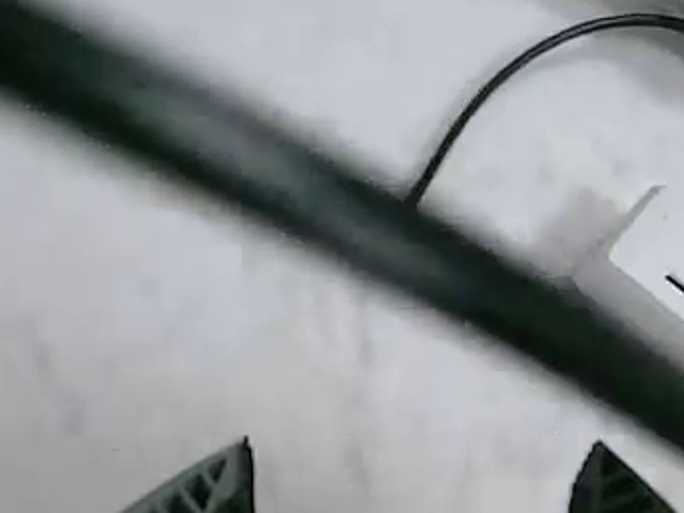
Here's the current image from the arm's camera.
- spatial distance the spot at pixel [405, 398] to the outlet socket at [683, 270]: 2.9in
- camera range to the outlet socket at [683, 270]: 8.6in
- the spot at pixel [10, 346] to the spot at pixel [302, 196] dist: 2.9in
- the spot at pixel [82, 122] camera distance: 8.2in
- depth reading for the spot at pixel [423, 496]: 7.8in
- the spot at pixel [405, 398] camera range: 8.0in
